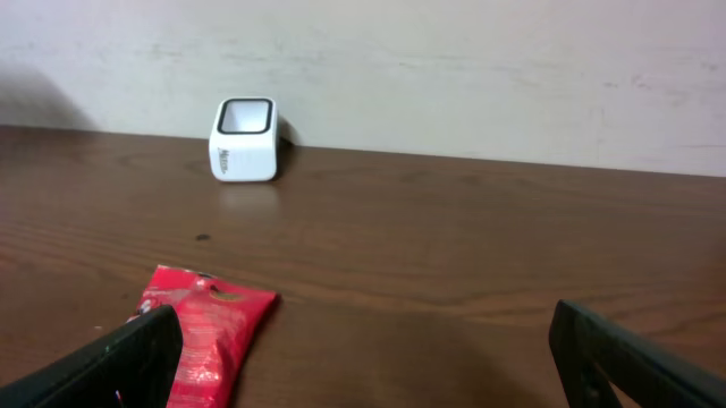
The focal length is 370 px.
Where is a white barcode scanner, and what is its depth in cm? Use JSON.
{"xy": [243, 137], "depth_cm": 48.0}
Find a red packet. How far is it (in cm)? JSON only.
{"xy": [220, 307], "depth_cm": 27.0}
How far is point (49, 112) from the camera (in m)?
0.656
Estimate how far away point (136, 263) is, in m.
0.360
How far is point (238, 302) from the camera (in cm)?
28.3
